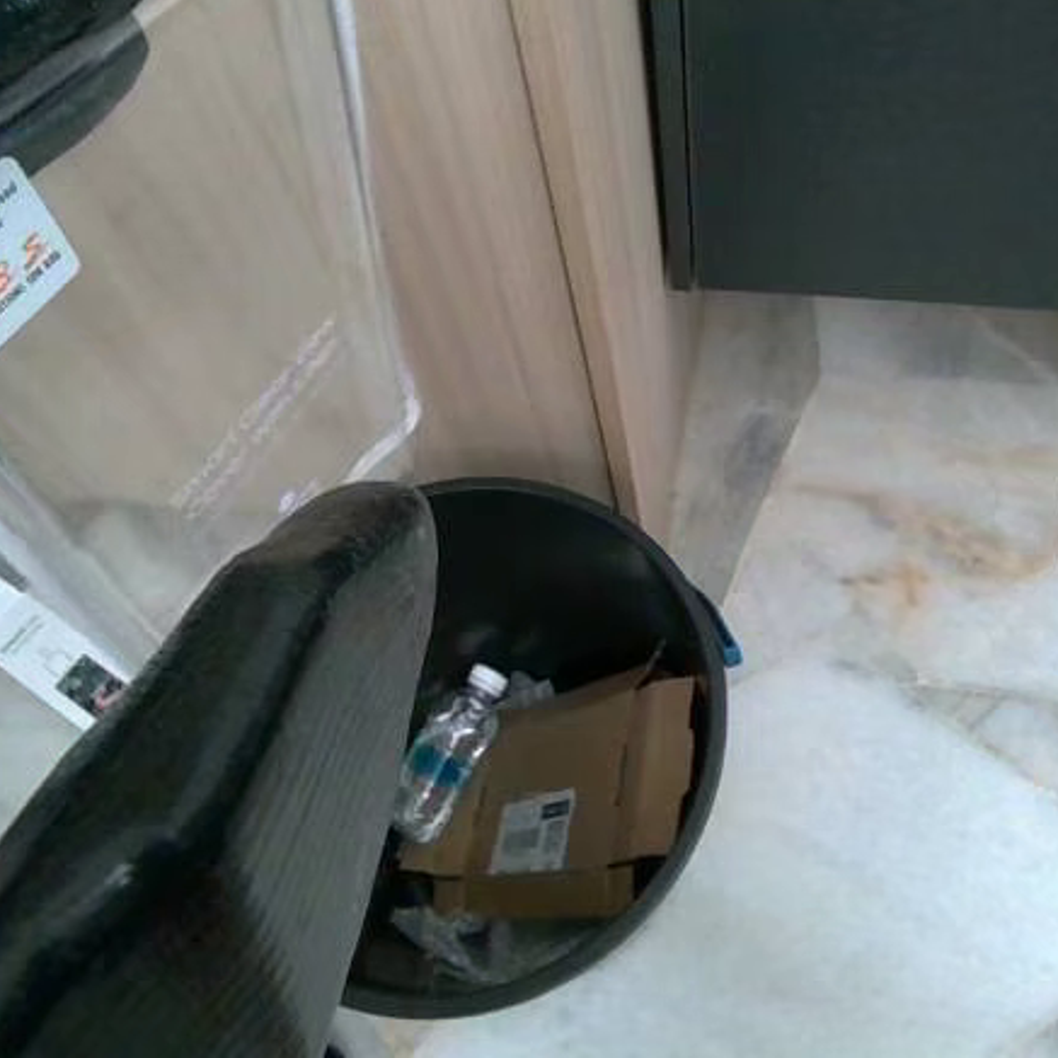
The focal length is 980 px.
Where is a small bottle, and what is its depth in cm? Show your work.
Position in the image: (451, 746)
Edges: (401, 833), (493, 669)
Apparent size = √((493 − 401)² + (833 − 669)²) = 188 px
True size ≈ 13.3 cm
Depth = focal length × true size / apparent size = 980 × 13.3 / 188 = 69.3 cm
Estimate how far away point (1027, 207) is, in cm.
61.0
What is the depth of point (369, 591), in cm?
7.6
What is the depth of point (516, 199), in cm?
47.6
